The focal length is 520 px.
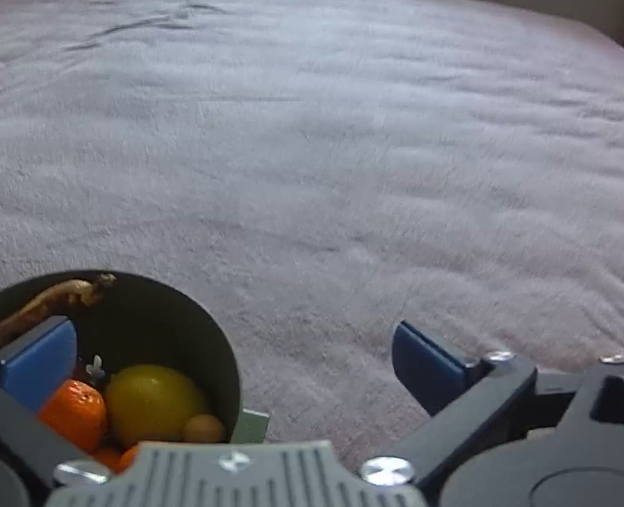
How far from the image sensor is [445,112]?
2.429 feet

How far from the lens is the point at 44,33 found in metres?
0.965

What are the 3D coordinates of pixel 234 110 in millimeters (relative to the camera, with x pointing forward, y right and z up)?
(700, -106, 199)

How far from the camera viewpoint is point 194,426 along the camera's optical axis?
274 millimetres

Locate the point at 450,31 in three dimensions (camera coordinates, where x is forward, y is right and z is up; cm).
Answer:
(109.9, 33.4, 50.0)

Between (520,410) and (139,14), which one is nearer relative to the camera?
(520,410)

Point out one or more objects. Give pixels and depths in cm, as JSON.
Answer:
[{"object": "brown-spotted banana", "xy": [49, 299], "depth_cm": 29.9}, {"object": "bowl", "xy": [202, 330], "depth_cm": 31.1}, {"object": "lemon", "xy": [155, 403], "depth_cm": 28.4}, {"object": "tangerine", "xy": [77, 410], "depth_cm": 25.9}]

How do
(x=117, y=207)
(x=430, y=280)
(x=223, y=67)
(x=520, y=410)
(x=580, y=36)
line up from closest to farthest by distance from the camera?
(x=520, y=410), (x=430, y=280), (x=117, y=207), (x=223, y=67), (x=580, y=36)

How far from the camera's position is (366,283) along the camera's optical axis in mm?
450

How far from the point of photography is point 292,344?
1.292 feet

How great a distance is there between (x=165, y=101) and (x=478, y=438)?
0.721 meters

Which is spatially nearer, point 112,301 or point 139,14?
point 112,301

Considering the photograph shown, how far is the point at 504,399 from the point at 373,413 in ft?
0.929

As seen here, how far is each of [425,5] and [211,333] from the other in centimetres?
127.6

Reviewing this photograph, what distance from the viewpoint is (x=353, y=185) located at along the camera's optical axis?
0.567 meters

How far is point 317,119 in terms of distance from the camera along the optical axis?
0.692 m

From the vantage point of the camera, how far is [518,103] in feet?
2.632

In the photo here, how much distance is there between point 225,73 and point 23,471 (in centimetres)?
82.0
